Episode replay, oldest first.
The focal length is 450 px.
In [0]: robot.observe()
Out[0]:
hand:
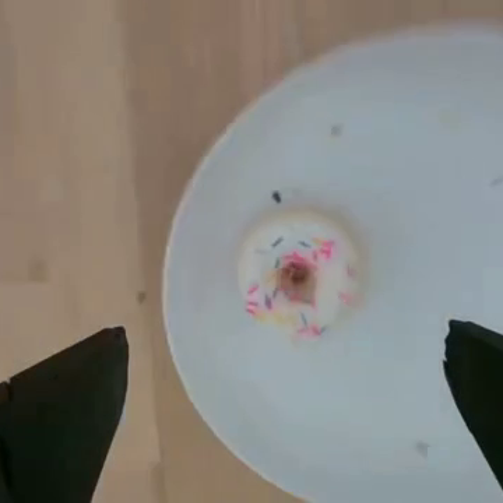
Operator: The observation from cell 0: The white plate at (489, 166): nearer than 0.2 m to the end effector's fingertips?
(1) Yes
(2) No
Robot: 1
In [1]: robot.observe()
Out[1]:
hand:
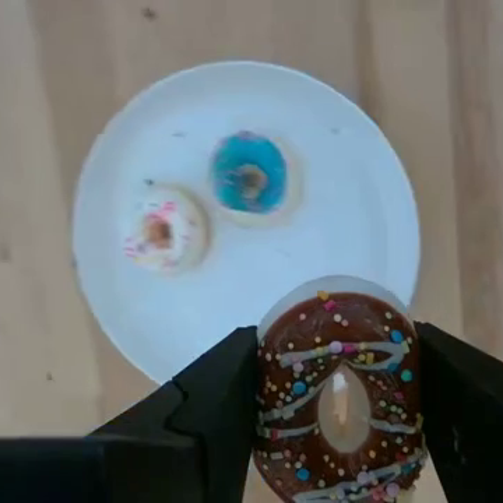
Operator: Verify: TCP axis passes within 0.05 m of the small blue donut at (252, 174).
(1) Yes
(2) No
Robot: 1
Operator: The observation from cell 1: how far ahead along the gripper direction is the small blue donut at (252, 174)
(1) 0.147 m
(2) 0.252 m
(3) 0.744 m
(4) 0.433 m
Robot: 1
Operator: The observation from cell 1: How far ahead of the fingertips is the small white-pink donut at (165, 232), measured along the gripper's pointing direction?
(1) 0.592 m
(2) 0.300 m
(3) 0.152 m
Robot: 3
